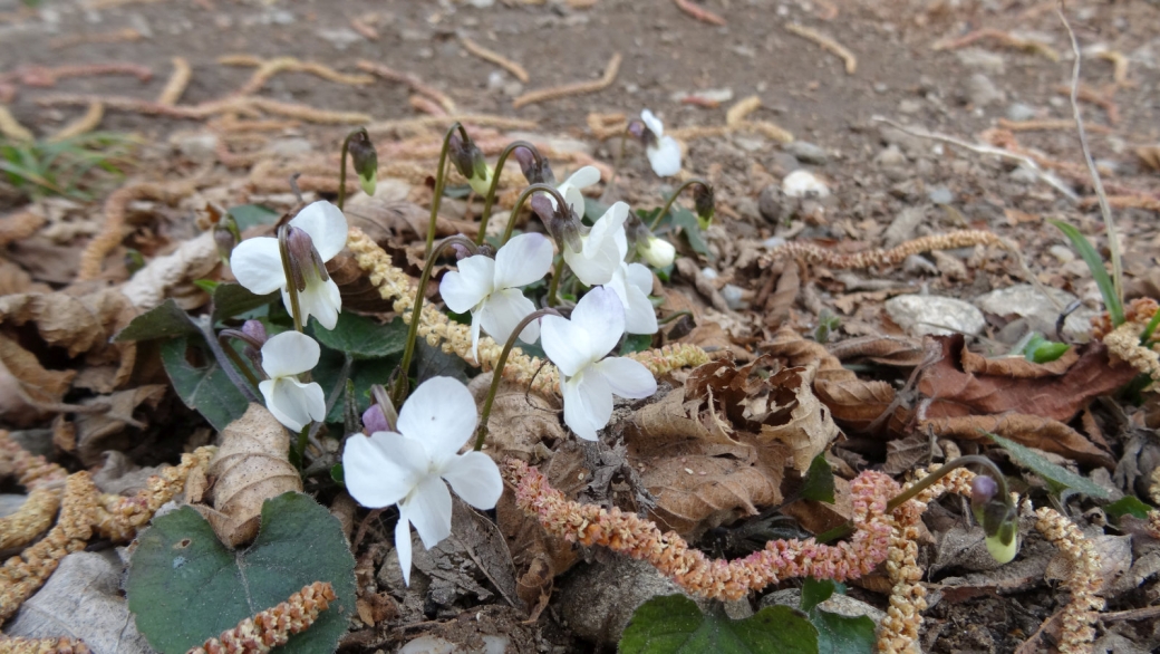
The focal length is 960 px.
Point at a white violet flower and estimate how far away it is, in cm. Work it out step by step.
Pixel: (424, 465)
Edge pixels: (403, 577), (461, 382)
Size in the image = √((461 − 403)² + (577 − 382)²) = 203 px
Actual size ≈ 1.9 cm
Depth = focal length × actual size ÷ size in the image = 960 × 1.9 ÷ 203 = 9.0 cm
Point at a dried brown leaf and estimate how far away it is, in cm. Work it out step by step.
Pixel: (1018, 391)
Edge pixels: (919, 388), (1134, 374)
Size in the image = √((1134 − 919)² + (388 − 374)²) = 215 px
Actual size ≈ 3.0 cm
Depth = focal length × actual size ÷ size in the image = 960 × 3.0 ÷ 215 = 13.4 cm
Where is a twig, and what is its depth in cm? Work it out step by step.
Pixel: (986, 151)
Edge pixels: (875, 116), (1076, 195)
Size in the image = √((1076 − 875)² + (195 − 116)²) = 216 px
Actual size ≈ 3.8 cm
Depth = focal length × actual size ÷ size in the image = 960 × 3.8 ÷ 216 = 16.9 cm
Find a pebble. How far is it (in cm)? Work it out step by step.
Pixel: (934, 315)
Edge pixels: (887, 309), (985, 320)
Size in the image = √((985 − 887)² + (320 − 309)²) = 99 px
Actual size ≈ 1.7 cm
Depth = focal length × actual size ÷ size in the image = 960 × 1.7 ÷ 99 = 16.5 cm
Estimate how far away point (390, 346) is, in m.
0.130
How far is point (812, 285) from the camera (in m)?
0.170
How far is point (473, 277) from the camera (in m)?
0.101
